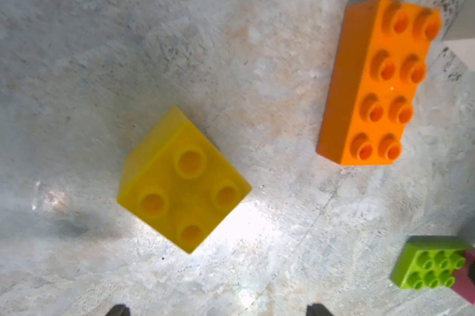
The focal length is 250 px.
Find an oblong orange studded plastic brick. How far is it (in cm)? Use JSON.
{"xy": [390, 30], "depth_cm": 9.7}
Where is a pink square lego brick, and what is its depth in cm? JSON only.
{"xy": [465, 288], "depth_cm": 18.7}
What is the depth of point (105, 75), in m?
0.095
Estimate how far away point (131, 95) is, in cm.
10.0
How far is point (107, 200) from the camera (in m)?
0.112
